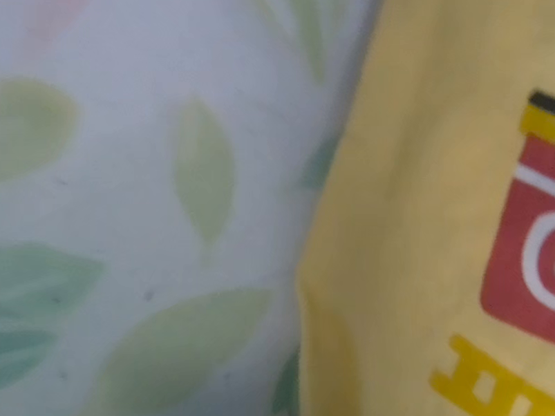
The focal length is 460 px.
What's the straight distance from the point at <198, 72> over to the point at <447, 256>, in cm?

~6.2 cm

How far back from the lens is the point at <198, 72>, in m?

~0.090 m

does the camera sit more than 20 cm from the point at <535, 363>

no

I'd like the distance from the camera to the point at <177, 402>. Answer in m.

~0.093 m

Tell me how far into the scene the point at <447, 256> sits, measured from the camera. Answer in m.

~0.097 m

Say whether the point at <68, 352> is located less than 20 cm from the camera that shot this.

yes

